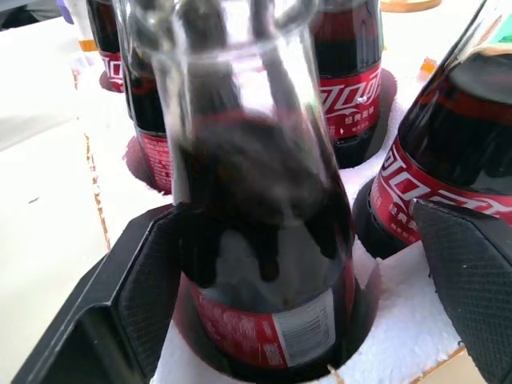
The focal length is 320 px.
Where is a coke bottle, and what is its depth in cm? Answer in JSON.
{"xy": [264, 210], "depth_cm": 7.1}
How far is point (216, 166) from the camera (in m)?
0.071
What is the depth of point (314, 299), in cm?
7.8
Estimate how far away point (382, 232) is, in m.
0.119
